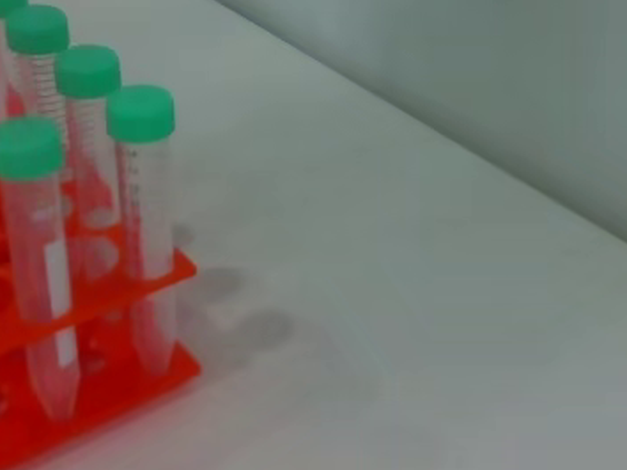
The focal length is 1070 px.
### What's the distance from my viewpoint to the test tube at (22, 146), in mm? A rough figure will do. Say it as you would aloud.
three hundred twenty-seven millimetres

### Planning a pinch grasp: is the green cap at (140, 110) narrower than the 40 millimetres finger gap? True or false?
true

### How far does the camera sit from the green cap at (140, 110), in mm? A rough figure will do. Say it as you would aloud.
three hundred fifty millimetres

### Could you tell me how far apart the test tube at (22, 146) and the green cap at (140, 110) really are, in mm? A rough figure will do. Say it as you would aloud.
thirty-nine millimetres

